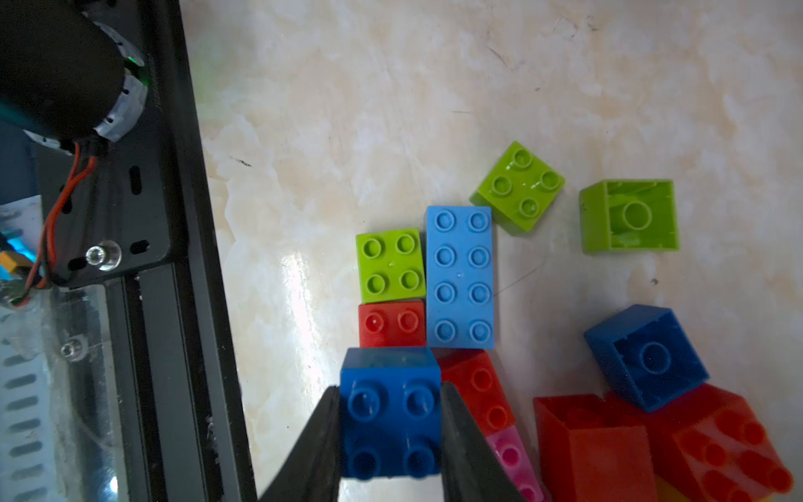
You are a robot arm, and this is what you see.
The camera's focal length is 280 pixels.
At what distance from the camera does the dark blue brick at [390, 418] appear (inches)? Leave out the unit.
3.3
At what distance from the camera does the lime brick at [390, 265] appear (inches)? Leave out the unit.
5.4
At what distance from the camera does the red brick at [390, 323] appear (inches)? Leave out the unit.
5.3
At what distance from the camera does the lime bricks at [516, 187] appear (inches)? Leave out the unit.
5.5
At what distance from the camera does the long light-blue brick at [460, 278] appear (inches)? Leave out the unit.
5.3
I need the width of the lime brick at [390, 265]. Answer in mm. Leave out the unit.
31
